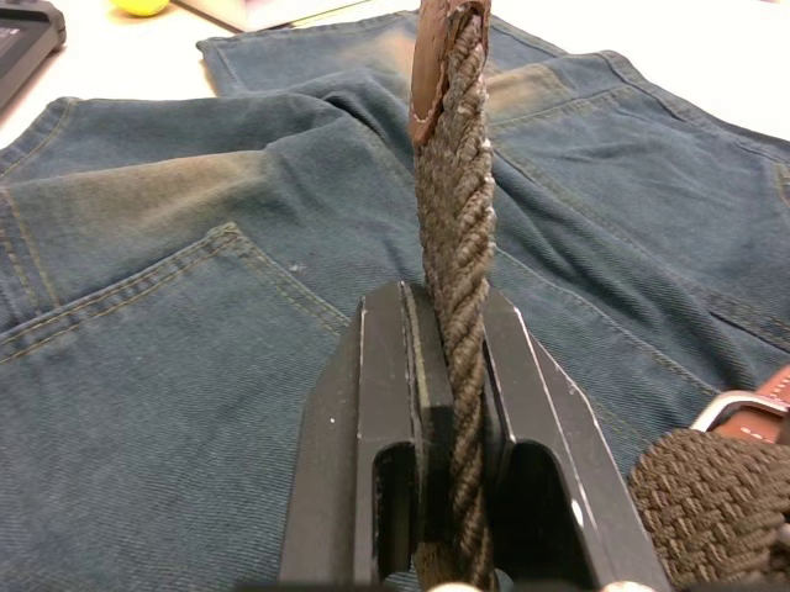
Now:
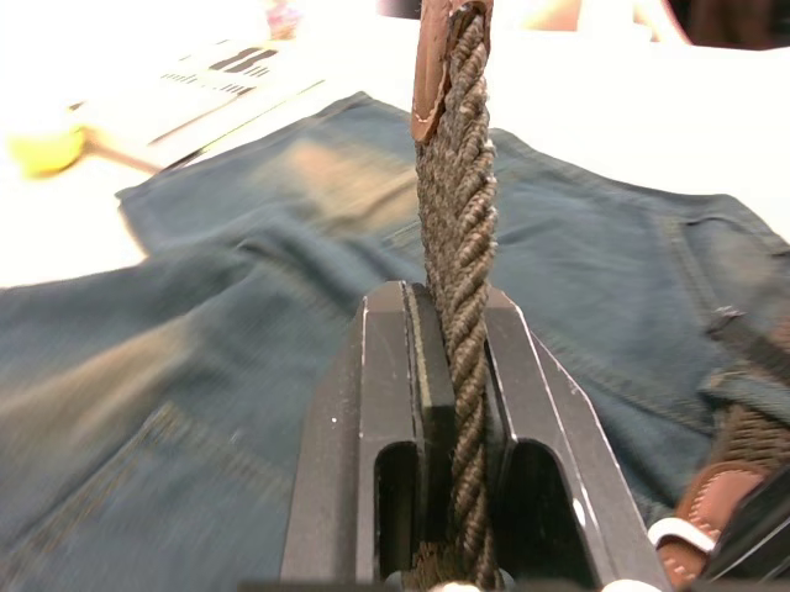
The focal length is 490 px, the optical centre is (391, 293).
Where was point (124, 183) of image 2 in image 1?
[208, 35]
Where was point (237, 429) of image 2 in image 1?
[299, 260]
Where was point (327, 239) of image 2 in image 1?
hidden
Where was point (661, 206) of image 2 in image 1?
[773, 154]
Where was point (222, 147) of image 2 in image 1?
[316, 22]
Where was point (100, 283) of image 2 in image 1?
[178, 108]
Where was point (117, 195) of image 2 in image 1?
[200, 44]
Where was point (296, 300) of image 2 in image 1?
[375, 159]
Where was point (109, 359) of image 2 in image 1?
[181, 168]
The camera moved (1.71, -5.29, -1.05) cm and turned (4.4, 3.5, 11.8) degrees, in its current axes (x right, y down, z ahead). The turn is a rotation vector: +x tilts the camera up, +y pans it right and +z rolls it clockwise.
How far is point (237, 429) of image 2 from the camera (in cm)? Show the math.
Match in image 1: (299, 260)
Lens distortion: small
With the camera's turn undone = (299, 260) rotated by (-4.4, -3.5, -11.8) degrees = (267, 320)
Disparity in y = 320 − 429 = -109 px
Pixels from centre = 320 − 293 = 27 px
Depth = (focal length × move down − pixels from centre × move ahead) / disparity = (490 × (-5.29) − 27 × (-1.05)) / (-109) = (-2592.1 − (-28.35)) / (-109) = -2563.75 / (-109) = 23.5 cm
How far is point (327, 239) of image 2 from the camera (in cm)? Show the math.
Match in image 1: hidden, so can't triangulate
Depth ≈ 33.7 cm
